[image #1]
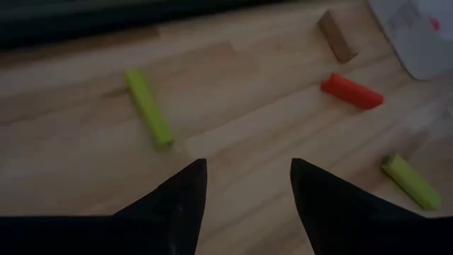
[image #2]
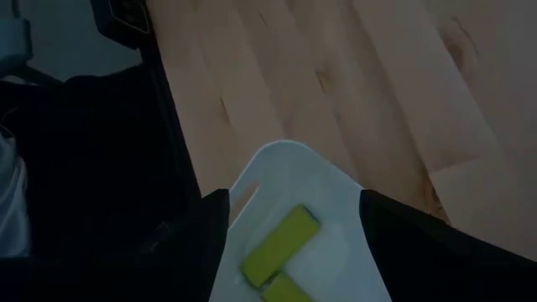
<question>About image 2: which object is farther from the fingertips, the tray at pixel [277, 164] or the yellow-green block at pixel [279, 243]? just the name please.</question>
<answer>the yellow-green block</answer>
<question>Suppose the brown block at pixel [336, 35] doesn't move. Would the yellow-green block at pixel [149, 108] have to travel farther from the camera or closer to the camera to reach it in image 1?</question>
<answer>farther</answer>
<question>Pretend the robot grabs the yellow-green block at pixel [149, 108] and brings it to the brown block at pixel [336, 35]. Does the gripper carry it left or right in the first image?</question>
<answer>right</answer>
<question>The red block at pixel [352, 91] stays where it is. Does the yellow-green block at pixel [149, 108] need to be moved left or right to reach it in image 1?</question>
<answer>right</answer>
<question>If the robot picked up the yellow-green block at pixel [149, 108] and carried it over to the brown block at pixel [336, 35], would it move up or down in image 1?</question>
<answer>up</answer>
